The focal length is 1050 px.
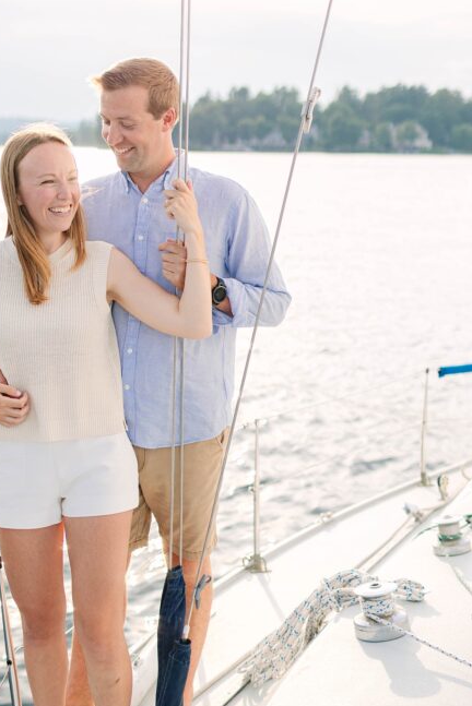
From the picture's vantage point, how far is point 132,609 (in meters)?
5.74

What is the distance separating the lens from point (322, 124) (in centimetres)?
4175

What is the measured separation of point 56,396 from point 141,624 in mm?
3680

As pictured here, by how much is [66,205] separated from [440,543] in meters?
1.85

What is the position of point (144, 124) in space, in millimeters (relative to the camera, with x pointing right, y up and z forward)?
(-195, 487, 2247)

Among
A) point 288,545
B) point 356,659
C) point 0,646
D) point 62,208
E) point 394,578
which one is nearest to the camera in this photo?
point 62,208

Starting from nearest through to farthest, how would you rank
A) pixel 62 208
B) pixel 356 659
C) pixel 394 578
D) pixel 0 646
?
pixel 62 208 < pixel 356 659 < pixel 394 578 < pixel 0 646

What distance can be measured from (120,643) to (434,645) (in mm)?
846

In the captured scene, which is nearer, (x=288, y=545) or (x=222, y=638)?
(x=222, y=638)

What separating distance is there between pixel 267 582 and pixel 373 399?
7.96 metres

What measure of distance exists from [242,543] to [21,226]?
202 inches

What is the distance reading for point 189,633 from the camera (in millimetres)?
2445

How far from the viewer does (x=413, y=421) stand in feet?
35.6

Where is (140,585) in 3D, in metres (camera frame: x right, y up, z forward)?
(-0.55, -1.34, 6.01)

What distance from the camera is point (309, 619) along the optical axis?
9.34ft

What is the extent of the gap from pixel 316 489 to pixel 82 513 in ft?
21.3

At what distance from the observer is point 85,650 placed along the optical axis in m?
2.28

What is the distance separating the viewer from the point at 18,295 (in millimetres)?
2165

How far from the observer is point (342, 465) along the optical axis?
30.5 ft

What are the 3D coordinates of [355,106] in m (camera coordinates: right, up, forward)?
(4.82, 9.96, 42.83)

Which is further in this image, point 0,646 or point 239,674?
point 0,646

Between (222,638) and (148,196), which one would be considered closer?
(148,196)

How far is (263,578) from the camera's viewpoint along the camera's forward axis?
12.6 feet
